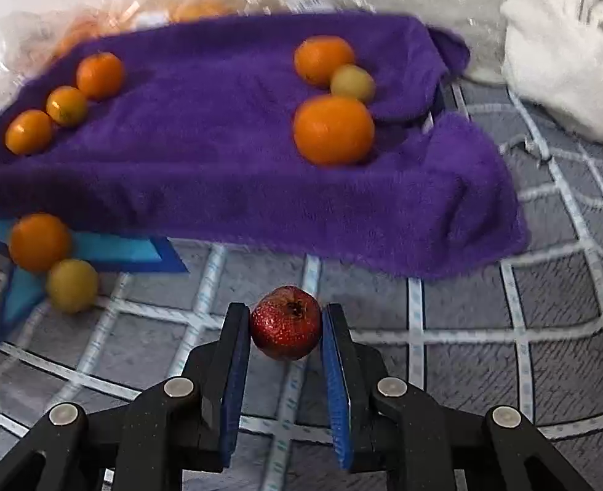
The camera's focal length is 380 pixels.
- Which lies at the greater depth: the small red fruit seen at [283, 321] or the towel seen at [216, 145]?
a: the towel
b: the small red fruit
- a
- Which lies at the greater depth: the white cloth seen at [584, 46] or the grey checked cover seen at [553, 323]?
a: the white cloth
b: the grey checked cover
- a
- Which lies at the greater depth: the point at [206, 302] or the point at [442, 196]?
a: the point at [442, 196]
b: the point at [206, 302]
- b
- Which lies at the greater depth: the point at [143, 101] or the yellow-green fruit seen at [71, 284]?
a: the point at [143, 101]
b: the yellow-green fruit seen at [71, 284]
- a
- Which lies at the greater depth: the point at [245, 58] or the point at [479, 279]?
a: the point at [245, 58]
b: the point at [479, 279]
- a
- Which lies at the greater depth: the point at [348, 71] or the point at [442, 353]?
a: the point at [442, 353]
b: the point at [348, 71]
- b
- how far is the white cloth seen at [584, 46] from the grey checked cover seen at [553, 323] in real life
a: 62.3 cm
b: 17.5 cm
c: 26.7 cm
d: 40.8 cm
- b
- How long would a straight line from the yellow-green fruit seen at [71, 284] to the small red fruit seen at [283, 321] be?
a: 17.5 cm
b: 9.9 cm
c: 5.6 cm
- b
